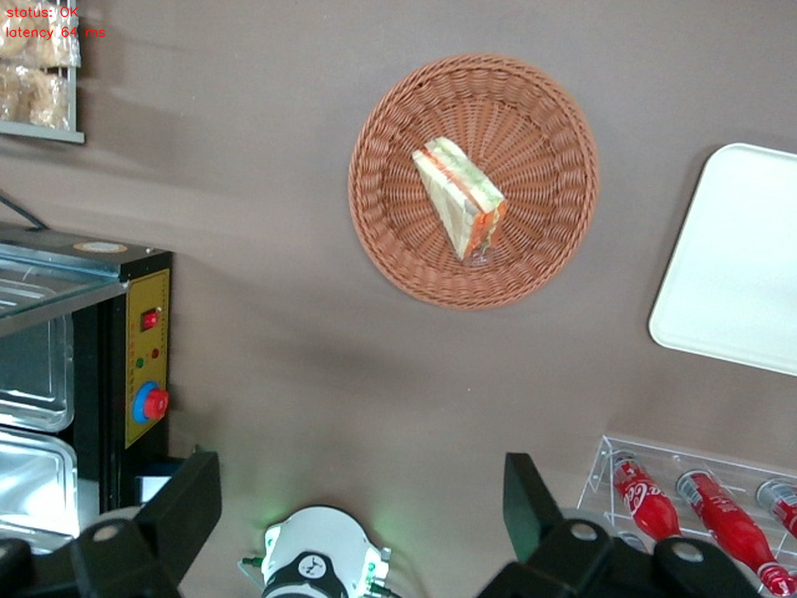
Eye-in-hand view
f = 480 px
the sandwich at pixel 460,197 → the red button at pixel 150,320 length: 43.7 centimetres
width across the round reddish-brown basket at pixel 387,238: 29.2 centimetres
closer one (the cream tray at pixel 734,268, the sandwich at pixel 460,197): The sandwich
